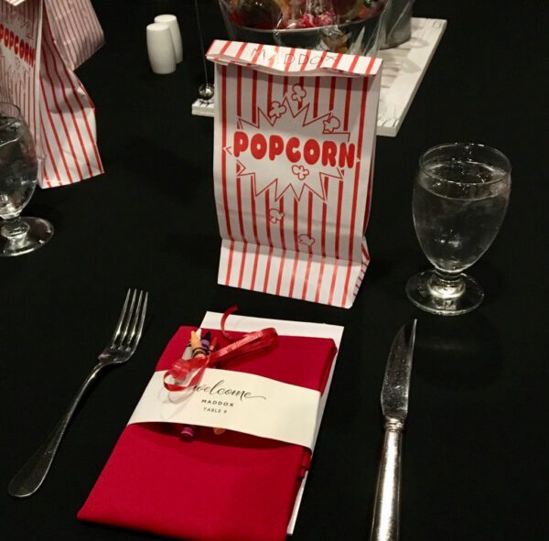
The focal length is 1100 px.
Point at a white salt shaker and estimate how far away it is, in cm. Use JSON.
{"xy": [160, 48], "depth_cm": 128.8}
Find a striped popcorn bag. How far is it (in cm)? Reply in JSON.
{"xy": [293, 168], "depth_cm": 87.4}
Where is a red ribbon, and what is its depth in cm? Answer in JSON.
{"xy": [219, 355], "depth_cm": 81.1}
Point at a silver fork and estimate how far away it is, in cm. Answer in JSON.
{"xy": [106, 359], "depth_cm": 84.9}
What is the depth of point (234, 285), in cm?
92.4
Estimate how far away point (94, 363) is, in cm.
85.2
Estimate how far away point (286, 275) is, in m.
0.91
